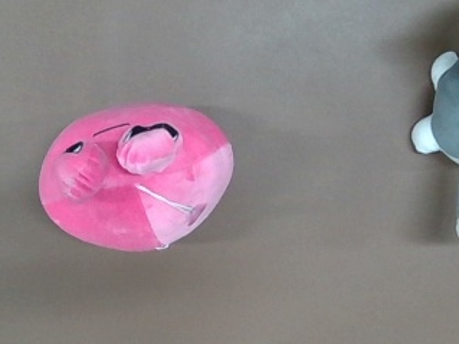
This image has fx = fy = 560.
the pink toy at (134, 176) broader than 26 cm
no

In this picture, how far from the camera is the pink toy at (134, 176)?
That's 47.6 cm.

